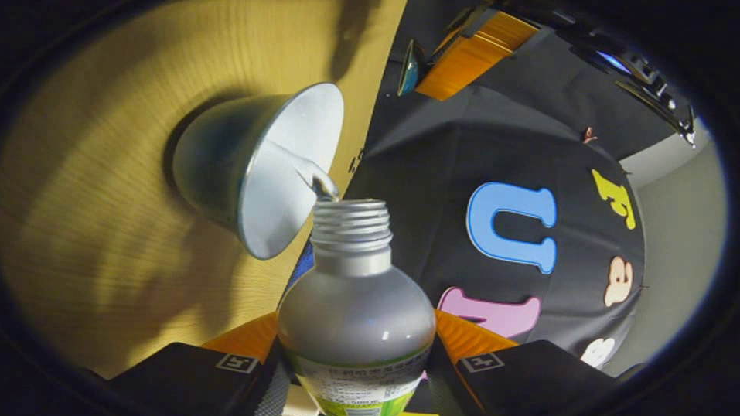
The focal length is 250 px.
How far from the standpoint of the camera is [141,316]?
72 mm

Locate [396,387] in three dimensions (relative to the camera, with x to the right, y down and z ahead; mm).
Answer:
(14, 86, 82)

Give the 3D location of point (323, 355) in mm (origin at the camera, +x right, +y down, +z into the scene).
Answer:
(-16, 59, 75)

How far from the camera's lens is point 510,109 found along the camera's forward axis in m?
0.691

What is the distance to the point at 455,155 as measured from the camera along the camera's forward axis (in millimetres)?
691

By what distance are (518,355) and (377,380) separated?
0.187 feet

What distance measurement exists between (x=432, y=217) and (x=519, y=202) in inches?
10.53

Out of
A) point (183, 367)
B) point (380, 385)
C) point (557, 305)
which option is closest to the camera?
point (183, 367)

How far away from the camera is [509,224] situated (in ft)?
2.092

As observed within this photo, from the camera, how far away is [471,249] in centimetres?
63.0

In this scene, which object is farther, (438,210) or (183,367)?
(438,210)

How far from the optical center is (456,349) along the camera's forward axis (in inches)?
3.32

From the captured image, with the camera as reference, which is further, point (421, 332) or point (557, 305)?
point (557, 305)

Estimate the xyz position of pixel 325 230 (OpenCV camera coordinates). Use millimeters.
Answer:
(-16, 9, 91)

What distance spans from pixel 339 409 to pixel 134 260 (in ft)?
0.402

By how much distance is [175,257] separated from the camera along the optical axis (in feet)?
0.312

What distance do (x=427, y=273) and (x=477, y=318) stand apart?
19.2cm

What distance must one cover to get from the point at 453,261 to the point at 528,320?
0.950 feet

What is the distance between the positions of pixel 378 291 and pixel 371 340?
21 millimetres

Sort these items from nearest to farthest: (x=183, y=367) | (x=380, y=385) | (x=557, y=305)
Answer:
(x=183, y=367) → (x=380, y=385) → (x=557, y=305)

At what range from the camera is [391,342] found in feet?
0.257

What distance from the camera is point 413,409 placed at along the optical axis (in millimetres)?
382

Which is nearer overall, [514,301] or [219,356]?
[219,356]
